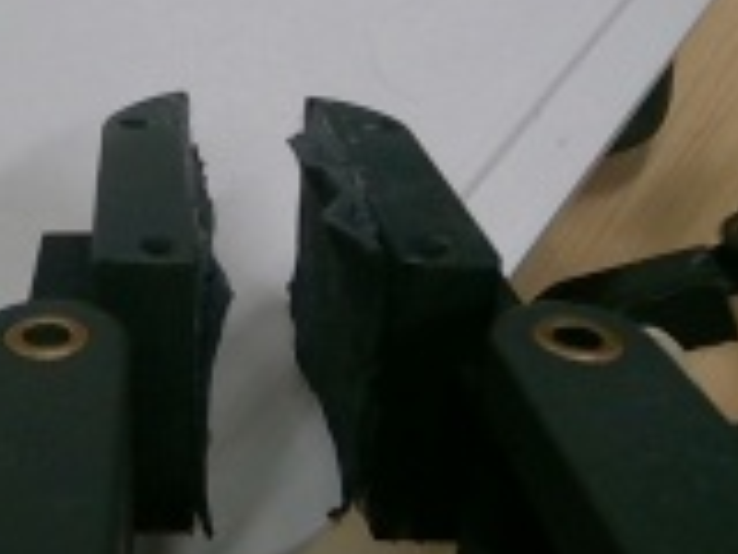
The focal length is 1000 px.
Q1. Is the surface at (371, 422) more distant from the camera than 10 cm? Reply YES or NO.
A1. NO

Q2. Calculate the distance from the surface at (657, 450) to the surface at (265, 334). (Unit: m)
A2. roughly 0.041 m

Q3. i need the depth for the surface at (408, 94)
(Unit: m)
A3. roughly 0.127 m

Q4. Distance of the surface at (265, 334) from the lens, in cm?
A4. roughly 9.7 cm

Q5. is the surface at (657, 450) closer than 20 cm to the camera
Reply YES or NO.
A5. YES

